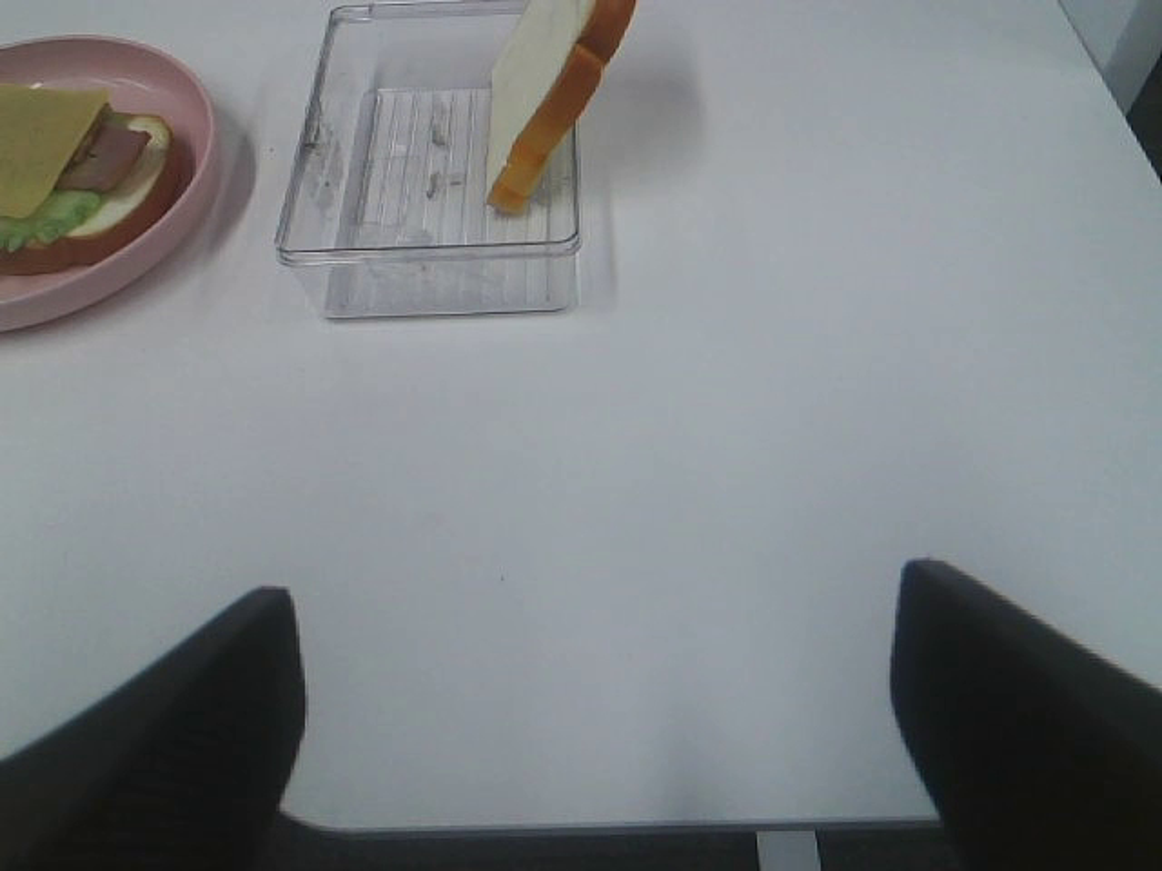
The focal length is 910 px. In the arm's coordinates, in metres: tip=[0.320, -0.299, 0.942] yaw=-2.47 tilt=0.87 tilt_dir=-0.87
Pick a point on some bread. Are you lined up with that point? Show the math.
Bread: at (142, 198)
Spot straight below the gripper: (586, 802)
Error right in the image: about -0.214 m
Error up in the image: about 0.275 m
Image right, in the arm's axes = (cos(yaw), sin(yaw)) = (cos(-2.47), sin(-2.47)) = (-0.783, -0.622)
Image up, in the arm's axes = (-sin(yaw), cos(yaw)) = (0.622, -0.783)
Move = error right * image right + error up * image up = -0.214 * (-0.783, -0.622) + 0.275 * (0.622, -0.783) = (0.339, -0.082) m
Target = tip + move = (0.320, -0.299) + (0.339, -0.082) = (0.659, -0.381) m
Distance to move = sqrt(0.339^2 + (-0.082)^2) = 0.349 m
Lined up (within 0.02 m)? 0.349 >= 0.02, so no
